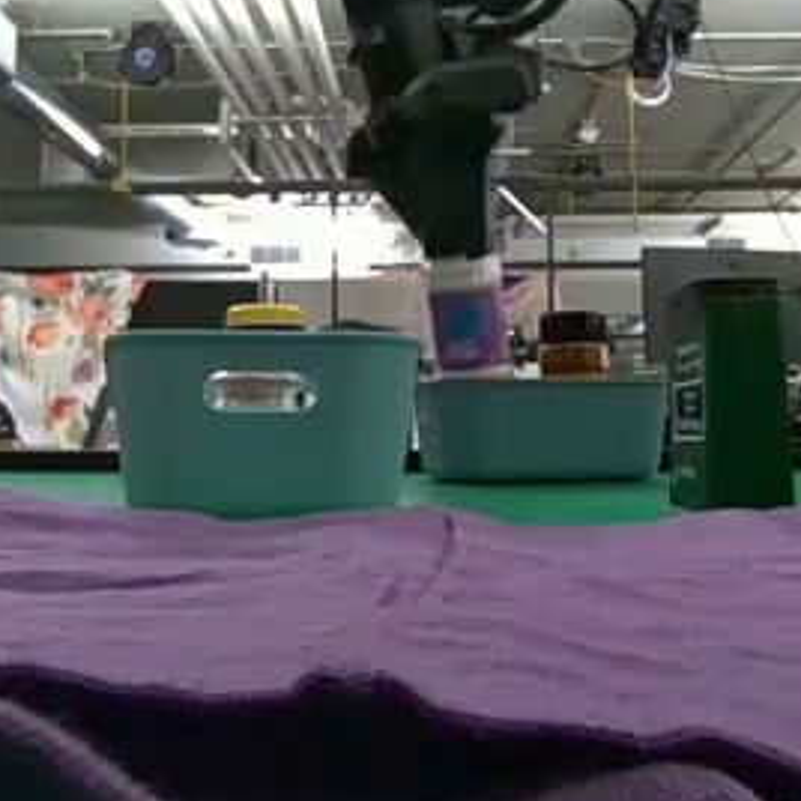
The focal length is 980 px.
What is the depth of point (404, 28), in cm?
57.3
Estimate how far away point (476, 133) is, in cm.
55.5
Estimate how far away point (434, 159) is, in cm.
56.1
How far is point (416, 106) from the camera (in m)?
0.524
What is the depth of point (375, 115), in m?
0.596
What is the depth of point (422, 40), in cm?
57.6
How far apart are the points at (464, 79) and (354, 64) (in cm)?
11.6
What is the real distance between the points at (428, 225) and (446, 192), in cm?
5.7
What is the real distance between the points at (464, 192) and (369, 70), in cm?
9.5
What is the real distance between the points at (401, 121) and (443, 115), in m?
0.118
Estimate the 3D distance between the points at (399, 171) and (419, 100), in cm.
11.1
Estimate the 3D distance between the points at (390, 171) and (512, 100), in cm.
12.5
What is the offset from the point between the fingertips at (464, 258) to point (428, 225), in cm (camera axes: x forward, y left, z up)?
1.6, 2.2, 2.2
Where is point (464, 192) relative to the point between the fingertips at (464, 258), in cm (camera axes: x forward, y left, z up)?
-3.2, 0.2, 3.7
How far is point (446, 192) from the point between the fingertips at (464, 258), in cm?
5.4
